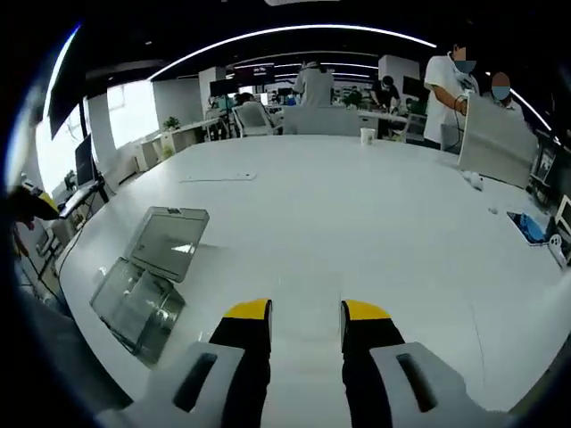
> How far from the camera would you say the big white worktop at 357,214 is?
36.6 centimetres
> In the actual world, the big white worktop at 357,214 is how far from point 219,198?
33.0 centimetres
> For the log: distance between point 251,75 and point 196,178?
259.5 centimetres
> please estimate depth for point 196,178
56.6 centimetres
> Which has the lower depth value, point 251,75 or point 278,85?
point 251,75
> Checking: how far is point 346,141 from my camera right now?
87.3 centimetres
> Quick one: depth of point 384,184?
47.8 centimetres
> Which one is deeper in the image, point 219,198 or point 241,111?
point 241,111
